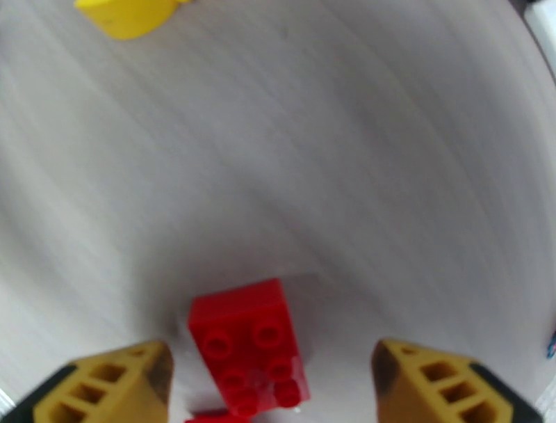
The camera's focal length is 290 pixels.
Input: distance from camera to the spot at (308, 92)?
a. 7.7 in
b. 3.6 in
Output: b.
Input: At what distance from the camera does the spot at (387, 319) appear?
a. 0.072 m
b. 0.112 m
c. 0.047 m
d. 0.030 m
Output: b.
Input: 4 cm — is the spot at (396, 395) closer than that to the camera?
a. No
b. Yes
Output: a.
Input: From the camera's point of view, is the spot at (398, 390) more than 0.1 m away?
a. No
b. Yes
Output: a.
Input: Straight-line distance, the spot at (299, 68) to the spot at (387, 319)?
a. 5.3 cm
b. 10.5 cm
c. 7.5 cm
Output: b.
